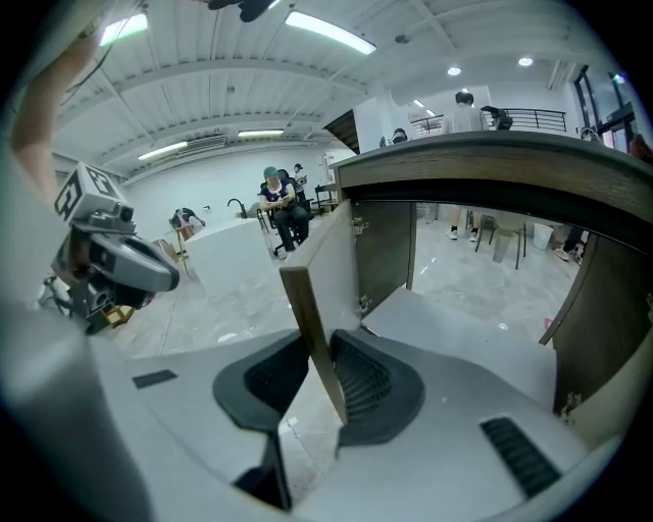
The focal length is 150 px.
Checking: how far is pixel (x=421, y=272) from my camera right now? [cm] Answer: 111cm
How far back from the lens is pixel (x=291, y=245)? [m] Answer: 1.76m
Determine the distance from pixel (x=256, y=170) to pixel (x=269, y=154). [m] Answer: 0.70m
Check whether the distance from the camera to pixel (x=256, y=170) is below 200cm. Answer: No
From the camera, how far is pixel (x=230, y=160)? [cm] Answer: 367cm
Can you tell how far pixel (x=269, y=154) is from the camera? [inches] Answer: 165in
